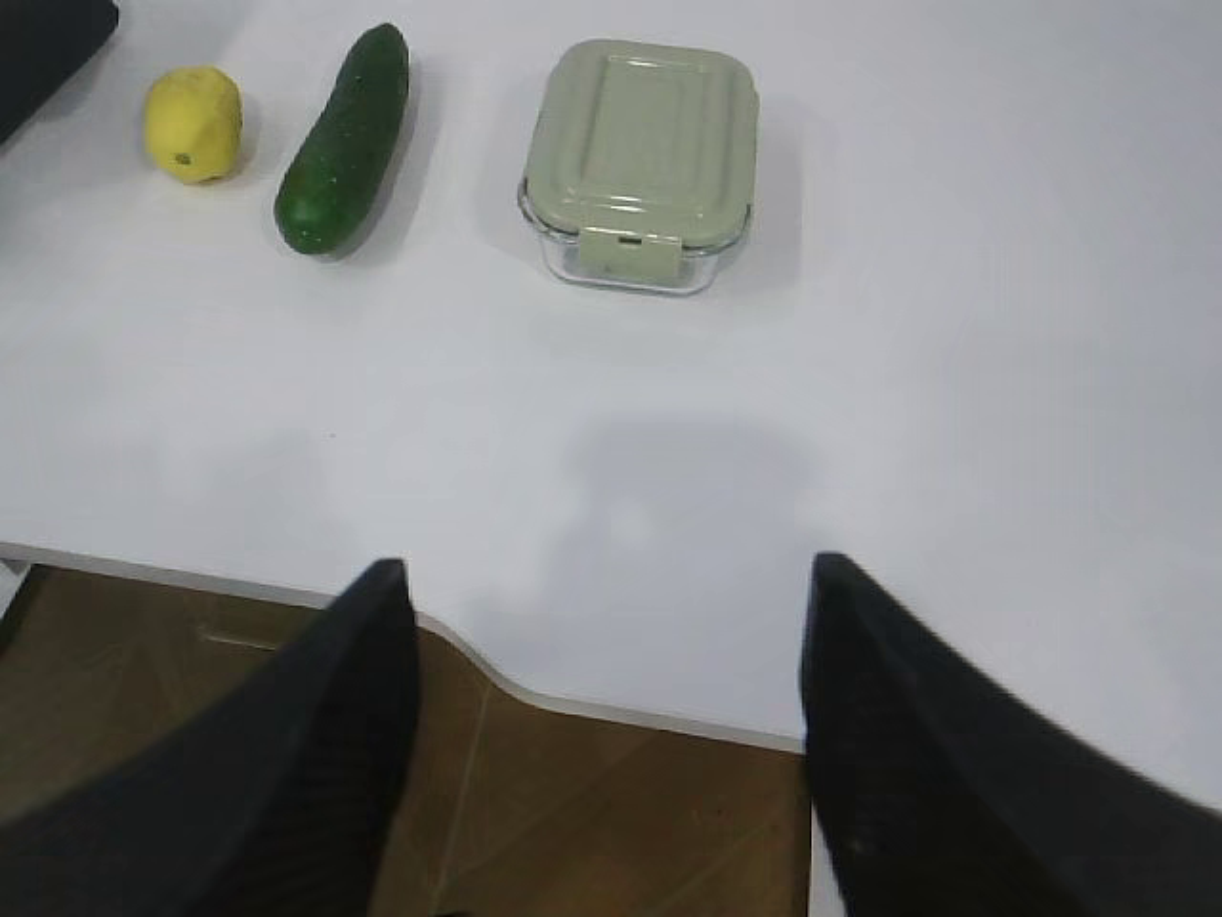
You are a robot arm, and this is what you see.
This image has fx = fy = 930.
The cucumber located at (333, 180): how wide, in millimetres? 42mm.
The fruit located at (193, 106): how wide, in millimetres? 45mm.
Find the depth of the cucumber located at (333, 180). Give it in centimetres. 43.1cm.
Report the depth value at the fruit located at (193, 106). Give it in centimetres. 45.9cm.
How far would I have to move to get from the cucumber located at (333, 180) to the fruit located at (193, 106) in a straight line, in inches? 3.6in.
